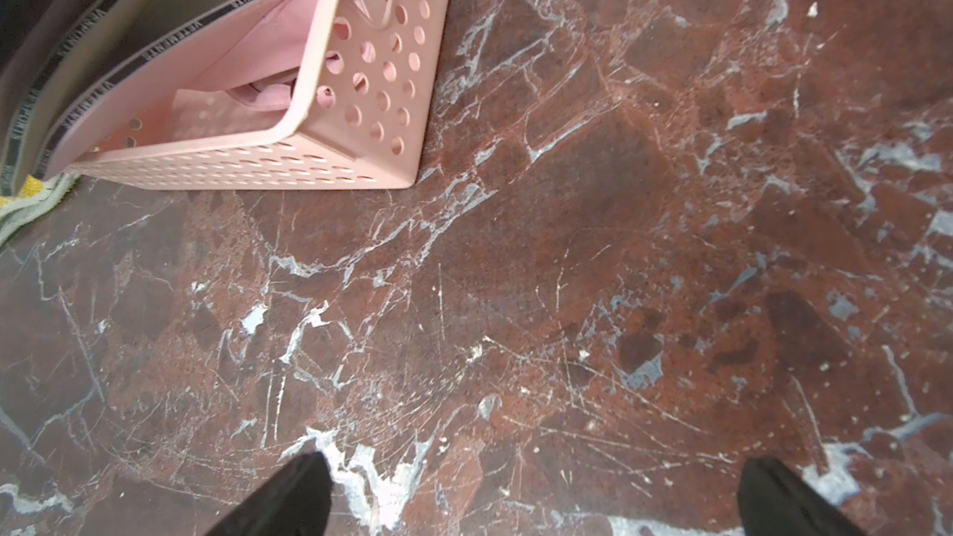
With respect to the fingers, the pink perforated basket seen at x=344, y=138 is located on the left.
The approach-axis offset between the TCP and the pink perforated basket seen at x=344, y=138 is 11.7 cm.
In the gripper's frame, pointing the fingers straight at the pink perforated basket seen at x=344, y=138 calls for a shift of 8.0 cm left and 3.6 cm up.
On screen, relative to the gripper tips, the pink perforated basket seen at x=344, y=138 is higher.
